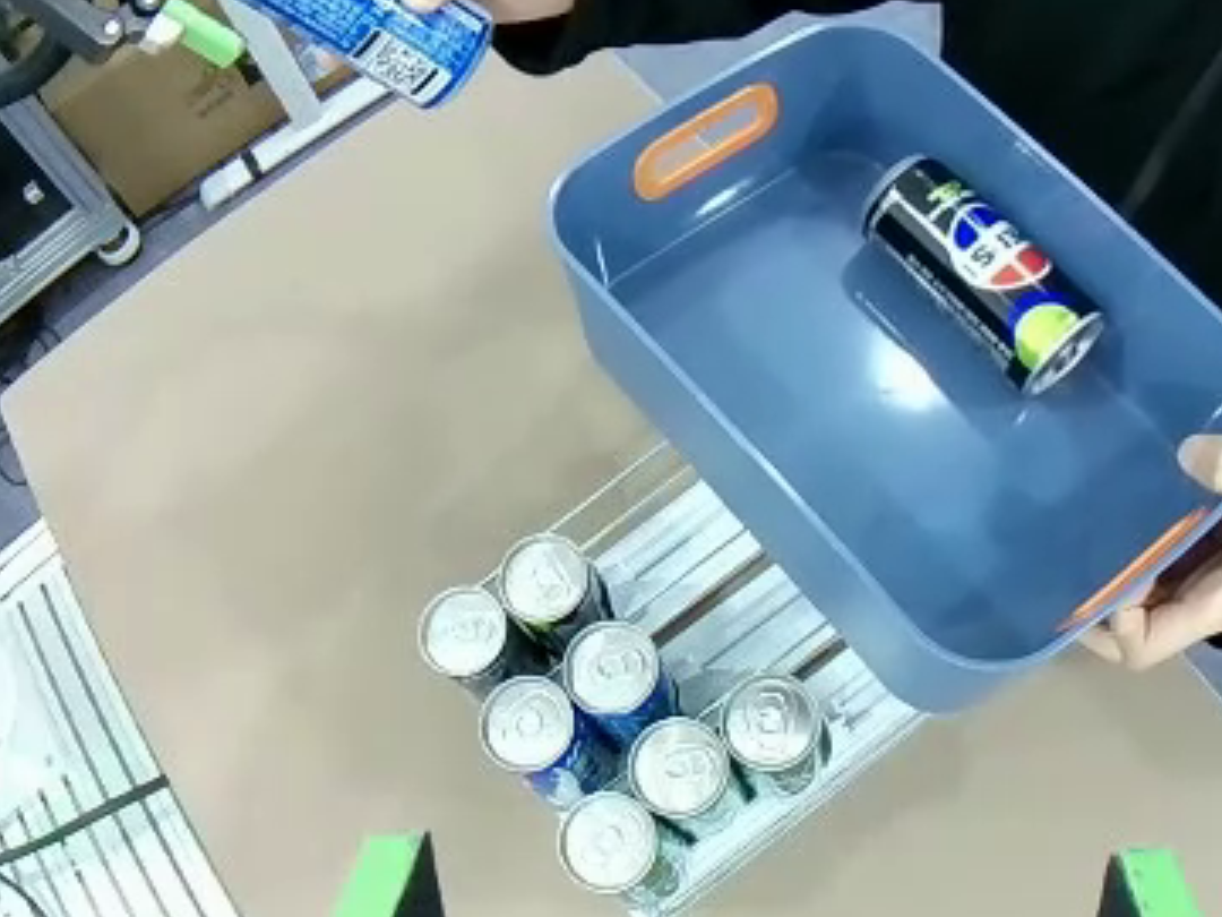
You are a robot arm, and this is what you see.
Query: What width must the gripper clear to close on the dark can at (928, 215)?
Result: 1.9 in
